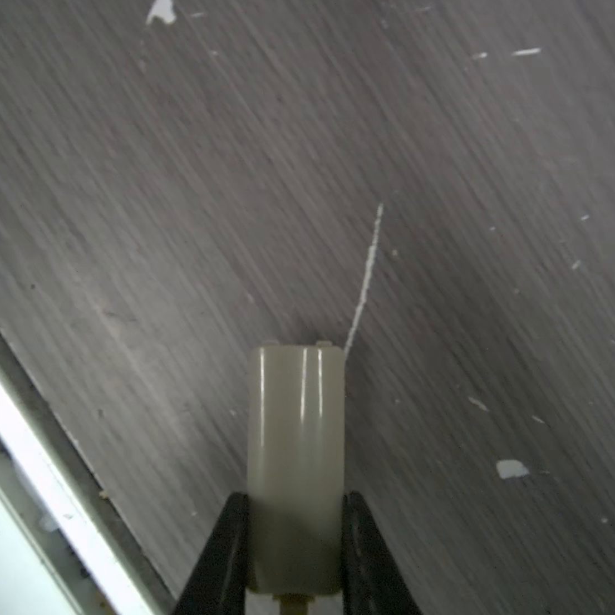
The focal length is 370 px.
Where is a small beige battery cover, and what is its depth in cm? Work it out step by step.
Pixel: (298, 562)
Endpoints: (247, 479), (343, 480)
Apparent size = √((343 - 247)² + (480 - 479)²) = 96 px
Actual size ≈ 2.2 cm
Distance = focal length × actual size / apparent size = 370 × 2.2 / 96 = 8.5 cm
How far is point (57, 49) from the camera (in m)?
0.125
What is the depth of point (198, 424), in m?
0.125
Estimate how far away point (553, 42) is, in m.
0.136
